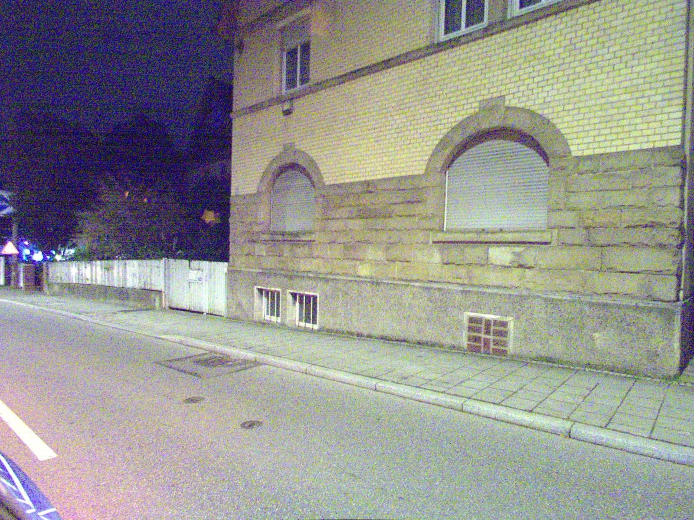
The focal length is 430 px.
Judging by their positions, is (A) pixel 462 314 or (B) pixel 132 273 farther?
(B) pixel 132 273

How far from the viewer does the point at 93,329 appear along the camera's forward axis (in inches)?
407

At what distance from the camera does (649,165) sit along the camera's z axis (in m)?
5.04

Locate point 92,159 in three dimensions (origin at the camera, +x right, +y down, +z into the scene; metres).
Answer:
(-17.16, -6.58, 29.48)

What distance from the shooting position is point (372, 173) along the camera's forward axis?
7896 mm

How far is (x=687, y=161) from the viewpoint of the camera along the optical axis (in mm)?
4888

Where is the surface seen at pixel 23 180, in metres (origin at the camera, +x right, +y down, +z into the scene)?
(-20.11, -4.82, 27.31)

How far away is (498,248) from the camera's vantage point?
6.28 m

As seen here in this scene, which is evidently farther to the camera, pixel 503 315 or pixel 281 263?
pixel 281 263

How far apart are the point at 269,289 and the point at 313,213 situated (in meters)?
2.01

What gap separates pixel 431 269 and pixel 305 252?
3036mm

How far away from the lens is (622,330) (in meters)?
5.18

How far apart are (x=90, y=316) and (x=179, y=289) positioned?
244cm

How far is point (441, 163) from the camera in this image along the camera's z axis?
694 centimetres

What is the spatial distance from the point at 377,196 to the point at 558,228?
312 centimetres

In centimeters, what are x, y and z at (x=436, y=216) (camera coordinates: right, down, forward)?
(146, -70, 701)

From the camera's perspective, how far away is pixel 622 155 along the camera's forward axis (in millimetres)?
5230

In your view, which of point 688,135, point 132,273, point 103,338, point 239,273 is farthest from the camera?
point 132,273

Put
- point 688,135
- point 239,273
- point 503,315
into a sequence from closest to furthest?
point 688,135, point 503,315, point 239,273

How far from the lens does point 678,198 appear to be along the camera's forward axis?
486 cm

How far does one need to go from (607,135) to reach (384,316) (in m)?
4.24

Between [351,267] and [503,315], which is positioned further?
[351,267]

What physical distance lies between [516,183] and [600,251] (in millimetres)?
1550
